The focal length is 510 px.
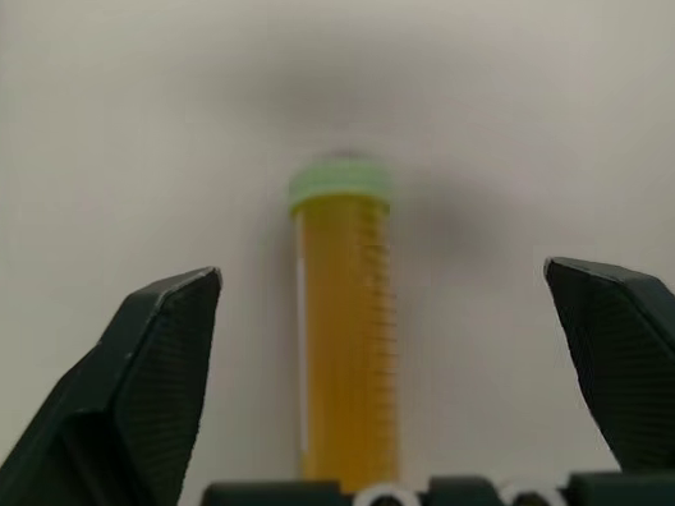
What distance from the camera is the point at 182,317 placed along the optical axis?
0.261 ft

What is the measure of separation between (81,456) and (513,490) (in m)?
0.050

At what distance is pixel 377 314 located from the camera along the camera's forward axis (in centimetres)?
14.3

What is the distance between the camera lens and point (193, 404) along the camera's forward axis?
0.082m

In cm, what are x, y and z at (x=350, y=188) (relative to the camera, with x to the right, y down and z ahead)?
(0.4, -1.9, 14.7)

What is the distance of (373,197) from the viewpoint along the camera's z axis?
0.148 meters

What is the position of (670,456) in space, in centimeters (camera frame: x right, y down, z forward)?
(4.4, 2.7, 6.5)

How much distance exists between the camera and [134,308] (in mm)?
73

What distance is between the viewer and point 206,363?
3.58 inches

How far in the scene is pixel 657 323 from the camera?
0.221 feet

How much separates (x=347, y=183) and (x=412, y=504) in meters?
0.104

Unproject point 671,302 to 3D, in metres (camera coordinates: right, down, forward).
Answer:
(0.048, 0.007, 0.071)

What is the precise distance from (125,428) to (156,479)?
11mm

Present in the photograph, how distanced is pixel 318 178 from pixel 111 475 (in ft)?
0.336

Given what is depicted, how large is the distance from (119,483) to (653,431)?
2.82 inches

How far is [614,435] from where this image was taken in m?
0.077

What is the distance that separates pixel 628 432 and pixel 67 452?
7.6 centimetres

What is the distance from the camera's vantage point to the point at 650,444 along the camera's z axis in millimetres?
68
